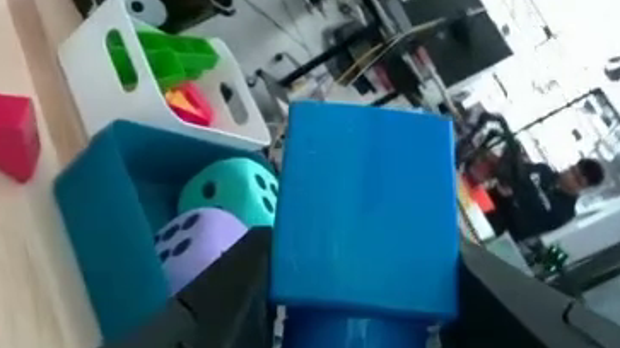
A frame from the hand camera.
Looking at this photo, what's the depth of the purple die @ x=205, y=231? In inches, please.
I'd estimate 15 inches.
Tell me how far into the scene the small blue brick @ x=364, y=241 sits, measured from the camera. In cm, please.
Depth: 9 centimetres.
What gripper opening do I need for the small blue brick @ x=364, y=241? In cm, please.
About 3 centimetres across.
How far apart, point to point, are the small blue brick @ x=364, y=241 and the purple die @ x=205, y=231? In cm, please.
approx 31 centimetres
